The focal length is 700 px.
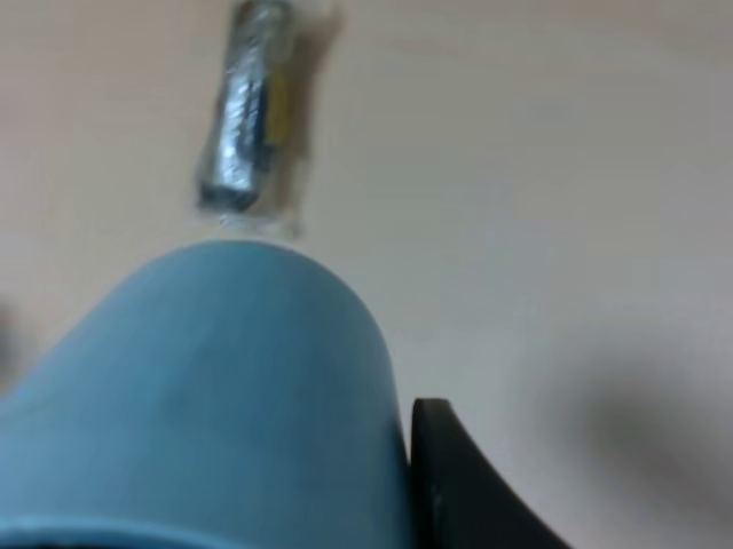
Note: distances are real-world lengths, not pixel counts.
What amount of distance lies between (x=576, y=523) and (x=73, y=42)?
38.0 cm

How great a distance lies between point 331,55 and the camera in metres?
0.38

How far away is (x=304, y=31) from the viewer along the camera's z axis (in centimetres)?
38.1

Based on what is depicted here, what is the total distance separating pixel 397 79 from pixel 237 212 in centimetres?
11.2

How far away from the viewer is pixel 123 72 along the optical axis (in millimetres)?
390

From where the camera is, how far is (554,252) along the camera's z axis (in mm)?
373

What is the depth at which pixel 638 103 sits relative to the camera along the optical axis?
14.47 inches

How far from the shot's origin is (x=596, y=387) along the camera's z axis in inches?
14.69

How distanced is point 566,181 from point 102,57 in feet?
0.86

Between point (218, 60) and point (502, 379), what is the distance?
0.23 m

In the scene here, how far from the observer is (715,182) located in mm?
366

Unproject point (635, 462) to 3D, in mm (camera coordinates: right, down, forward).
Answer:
(141, 99, 372)

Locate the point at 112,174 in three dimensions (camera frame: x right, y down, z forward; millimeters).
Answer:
(-143, -56, 392)

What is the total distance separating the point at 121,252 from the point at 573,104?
0.849ft

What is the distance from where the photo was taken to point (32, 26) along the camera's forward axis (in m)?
0.39

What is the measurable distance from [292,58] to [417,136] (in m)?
0.08

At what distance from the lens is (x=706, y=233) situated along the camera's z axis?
14.43 inches

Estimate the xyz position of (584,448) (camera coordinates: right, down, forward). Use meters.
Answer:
(0.115, 0.093, 0.374)
